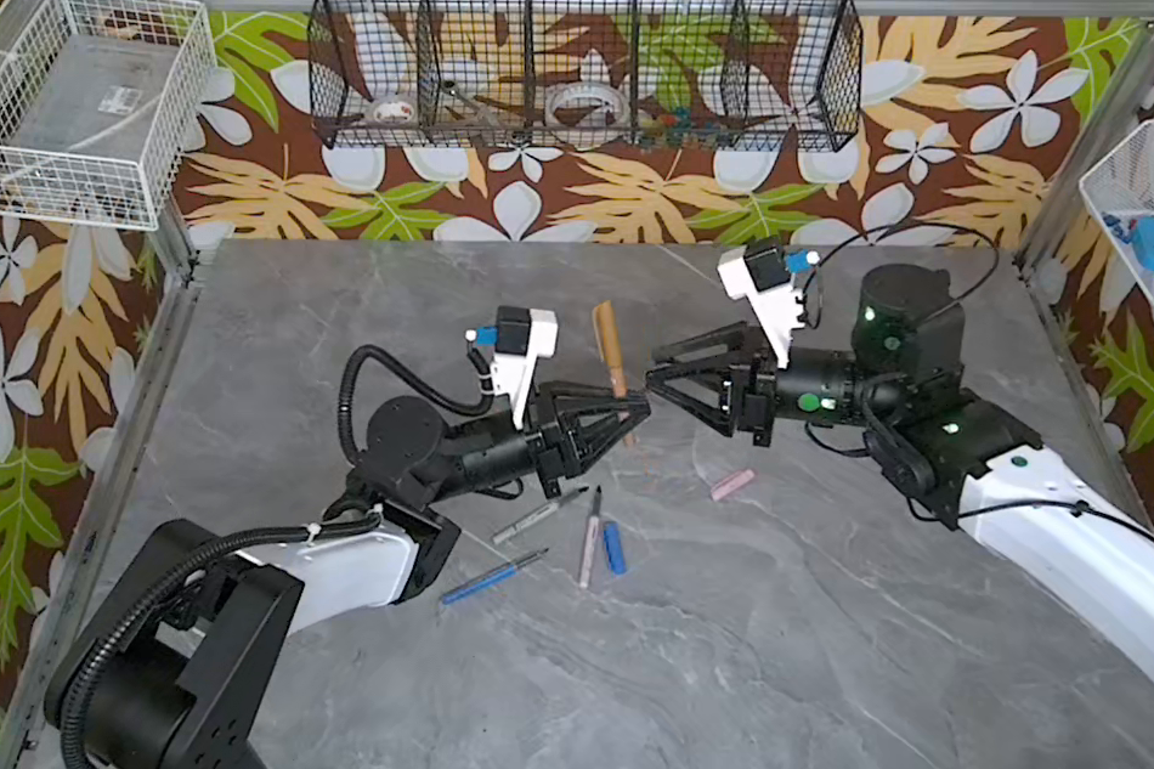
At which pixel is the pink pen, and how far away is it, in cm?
(589, 565), 94.0 cm
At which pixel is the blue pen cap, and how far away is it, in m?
(612, 535), 0.963 m
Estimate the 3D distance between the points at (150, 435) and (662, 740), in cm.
68.2
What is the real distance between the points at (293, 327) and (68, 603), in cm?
40.6
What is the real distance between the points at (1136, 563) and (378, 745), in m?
0.649
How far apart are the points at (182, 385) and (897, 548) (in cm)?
86.1
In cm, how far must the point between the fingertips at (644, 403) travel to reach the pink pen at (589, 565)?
27.6
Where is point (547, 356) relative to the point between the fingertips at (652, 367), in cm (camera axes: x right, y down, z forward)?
-8.5, -0.9, -2.5
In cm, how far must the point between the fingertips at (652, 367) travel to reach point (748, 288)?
11.0
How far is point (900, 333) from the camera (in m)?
0.601
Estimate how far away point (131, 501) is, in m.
1.003
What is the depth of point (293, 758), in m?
0.828
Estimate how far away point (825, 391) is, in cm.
65.7
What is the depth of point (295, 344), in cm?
113.3
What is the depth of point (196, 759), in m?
0.459
